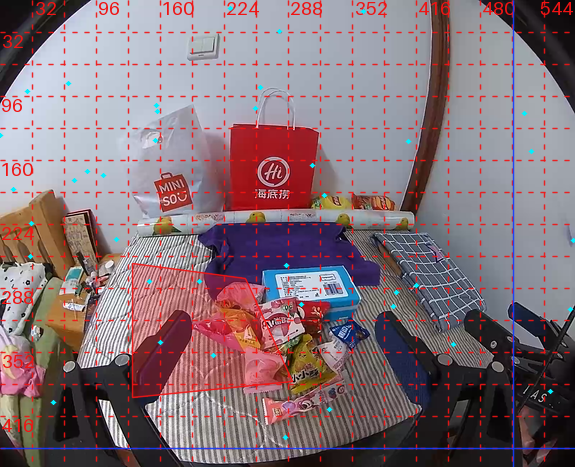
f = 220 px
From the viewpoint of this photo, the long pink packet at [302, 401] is 23.0 cm away.
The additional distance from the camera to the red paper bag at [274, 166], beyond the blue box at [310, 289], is 18.9 cm.
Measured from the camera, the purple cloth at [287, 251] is 52.6 cm away.
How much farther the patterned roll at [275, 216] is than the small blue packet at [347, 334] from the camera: 25.3 cm.
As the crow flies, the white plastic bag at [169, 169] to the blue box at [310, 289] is 42.4 cm.
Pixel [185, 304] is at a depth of 37.3 cm.
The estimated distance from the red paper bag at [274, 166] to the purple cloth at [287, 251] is 22.5 cm.
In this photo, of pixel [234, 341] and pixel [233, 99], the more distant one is pixel [233, 99].
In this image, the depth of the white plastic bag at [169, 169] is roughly 46.0 cm.
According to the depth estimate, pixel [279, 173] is 55.8 cm from the camera.
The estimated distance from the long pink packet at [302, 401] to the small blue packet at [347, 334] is 13.3 cm.
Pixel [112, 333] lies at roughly 28.2 cm from the camera.
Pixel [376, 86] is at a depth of 52.6 cm.
